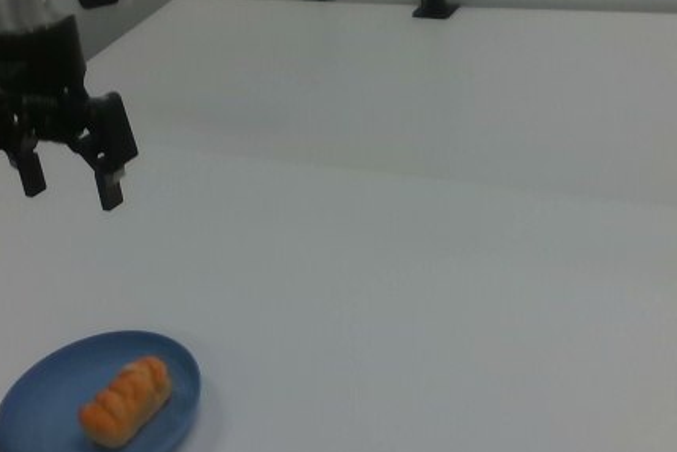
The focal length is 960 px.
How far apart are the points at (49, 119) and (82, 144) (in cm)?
3.4
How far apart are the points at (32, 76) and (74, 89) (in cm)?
3.7
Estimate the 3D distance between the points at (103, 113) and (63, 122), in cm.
4.5
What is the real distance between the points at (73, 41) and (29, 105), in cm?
7.3
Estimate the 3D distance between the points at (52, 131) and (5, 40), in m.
0.089
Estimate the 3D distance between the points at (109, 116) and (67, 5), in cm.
9.4
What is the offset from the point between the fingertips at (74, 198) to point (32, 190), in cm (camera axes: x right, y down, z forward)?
-4.2, -0.7, 1.3
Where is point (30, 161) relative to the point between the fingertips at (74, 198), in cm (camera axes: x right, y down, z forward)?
-4.2, -3.3, 0.7
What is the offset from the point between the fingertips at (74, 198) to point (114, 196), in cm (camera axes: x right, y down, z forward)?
4.3, -0.1, -3.9
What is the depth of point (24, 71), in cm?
76.9
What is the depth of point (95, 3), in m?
0.764
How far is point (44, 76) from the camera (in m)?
0.773
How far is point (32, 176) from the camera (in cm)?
87.4
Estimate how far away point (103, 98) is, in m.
0.785
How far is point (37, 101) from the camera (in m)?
0.811
